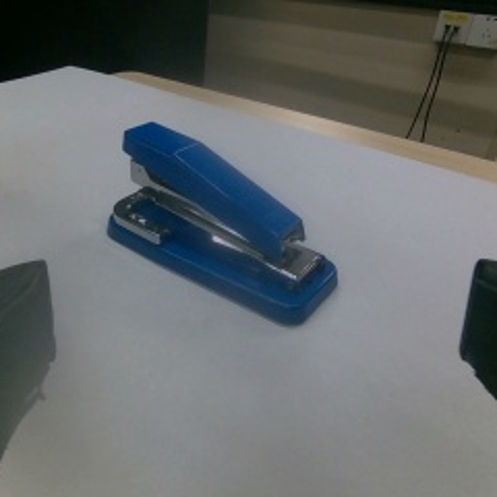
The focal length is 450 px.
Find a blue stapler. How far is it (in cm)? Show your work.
Location: (199, 222)
Edge pixels: (134, 180), (336, 281)
Span in pixels = √((336 − 134)² + (281 − 180)²) = 226 px
Actual span ≈ 12.9 cm
Distance from the camera = focal length × actual span / span in pixels = 450 × 12.9 / 226 = 25.7 cm
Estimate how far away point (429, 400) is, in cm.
17.9
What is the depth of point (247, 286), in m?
0.219
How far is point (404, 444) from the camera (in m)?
0.163
